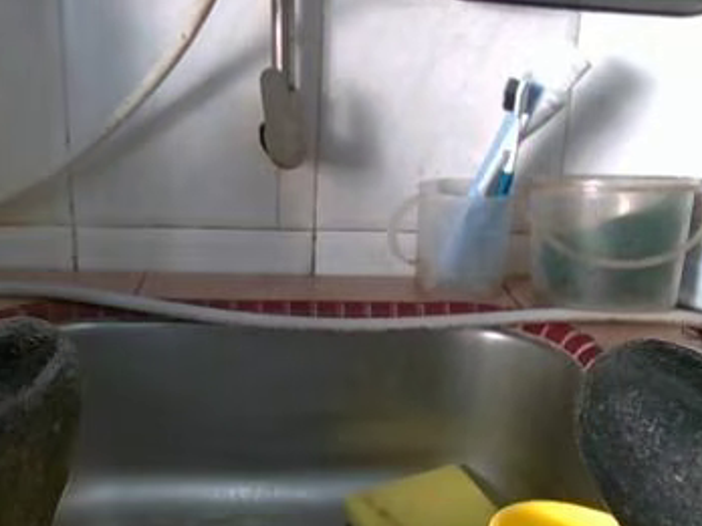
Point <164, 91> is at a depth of 608 millimeters.
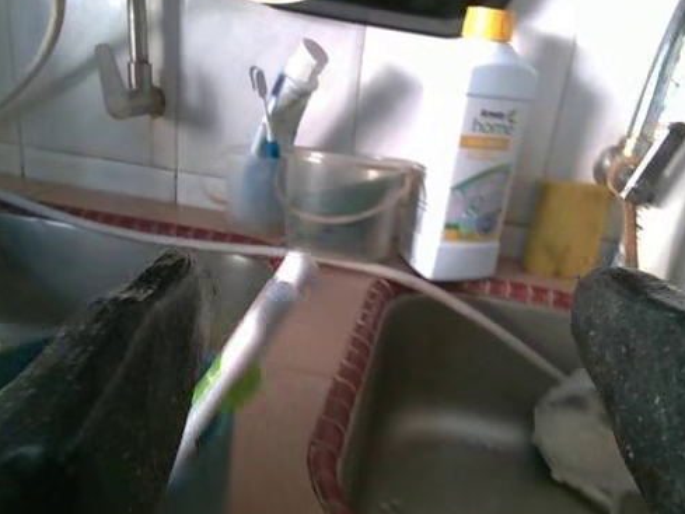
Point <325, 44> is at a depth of 546 millimeters.
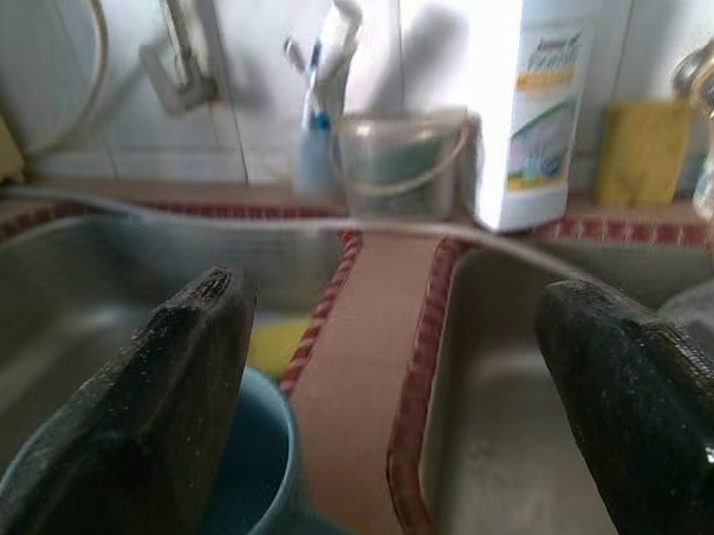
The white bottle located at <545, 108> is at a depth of 363 millimeters.
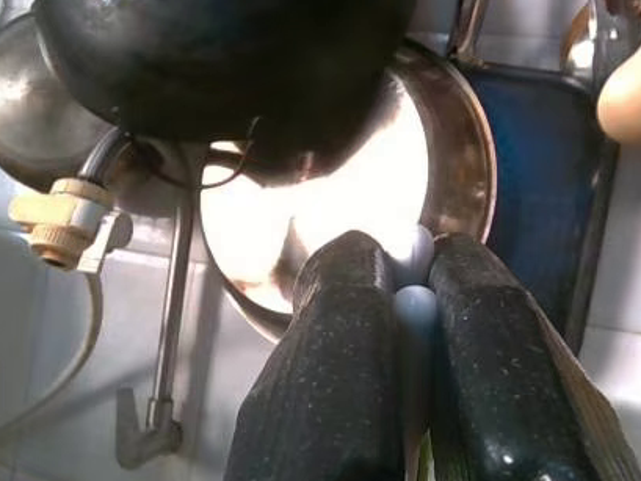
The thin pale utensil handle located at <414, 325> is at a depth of 77 millimeters.
